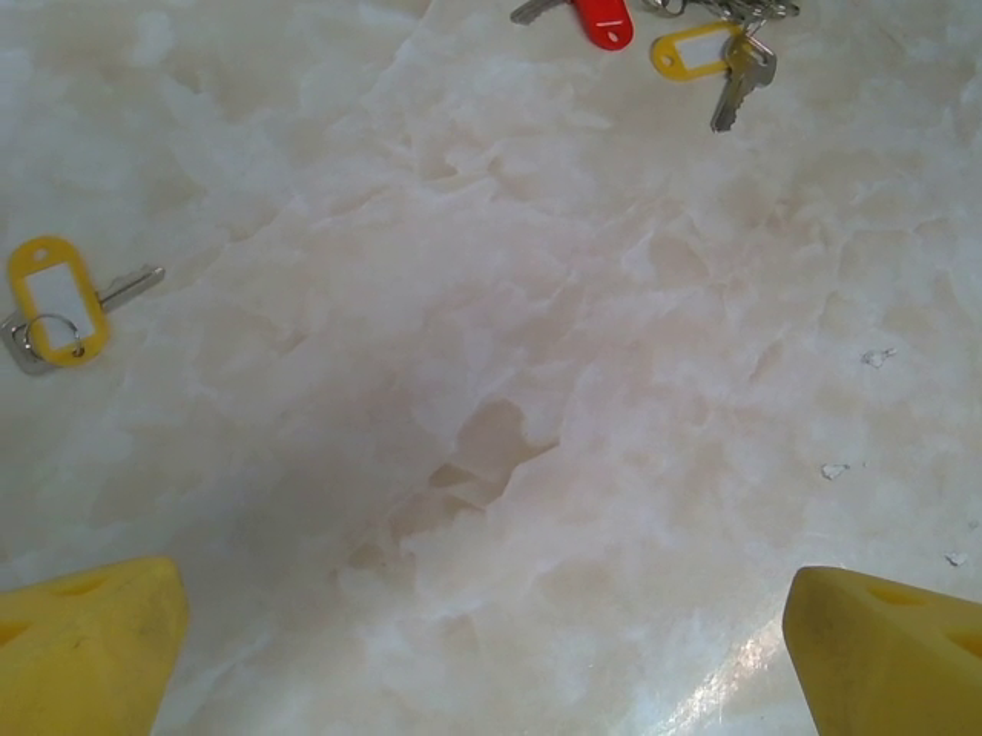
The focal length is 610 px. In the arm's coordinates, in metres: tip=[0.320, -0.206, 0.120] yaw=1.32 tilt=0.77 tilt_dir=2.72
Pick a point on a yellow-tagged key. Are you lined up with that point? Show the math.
Yellow-tagged key: pixel (60, 299)
Spot straight below the gripper: (433, 577)
Offset right in the image: about -0.126 m
Offset up in the image: about 0.086 m
Image right, in the arm's axes = (cos(yaw), sin(yaw)) = (cos(1.32), sin(1.32)) = (0.248, 0.969)
Image up, in the arm's axes = (-sin(yaw), cos(yaw)) = (-0.969, 0.248)
Move = offset right * image right + offset up * image up = -0.126 * (0.248, 0.969) + 0.086 * (-0.969, 0.248) = (-0.115, -0.101) m
New position = tip + move = (0.320, -0.206) + (-0.115, -0.101) = (0.205, -0.307) m
Length of the move = sqrt((-0.115)^2 + (-0.101)^2) = 0.153 m
Lined up (within 0.02 m)? 0.153 >= 0.02, so no
